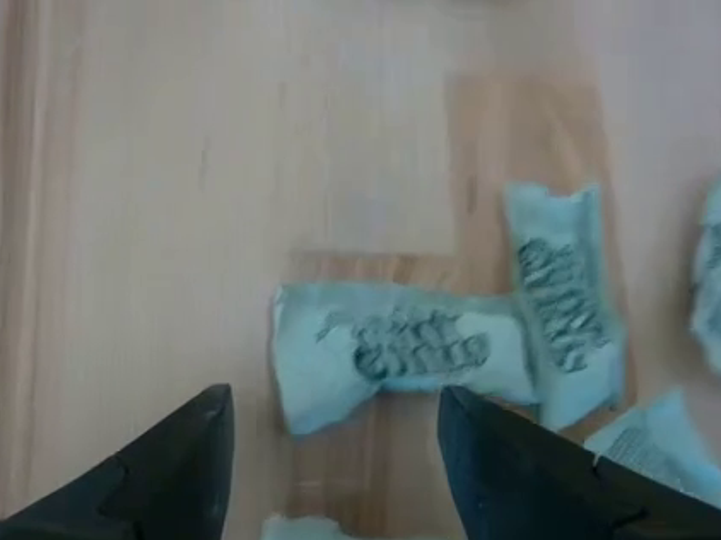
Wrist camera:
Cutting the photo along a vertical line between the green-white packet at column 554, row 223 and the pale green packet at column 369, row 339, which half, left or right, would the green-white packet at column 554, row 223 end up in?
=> Right.
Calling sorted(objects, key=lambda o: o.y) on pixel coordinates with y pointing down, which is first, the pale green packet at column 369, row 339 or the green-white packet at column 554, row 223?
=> The green-white packet.
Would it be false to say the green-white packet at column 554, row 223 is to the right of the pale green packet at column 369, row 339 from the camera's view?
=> No.
